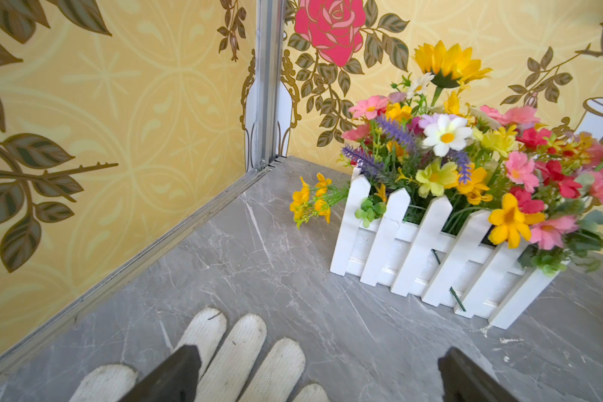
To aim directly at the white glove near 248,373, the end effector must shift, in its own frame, down.
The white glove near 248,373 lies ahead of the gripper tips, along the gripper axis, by 6cm.
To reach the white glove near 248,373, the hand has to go left.
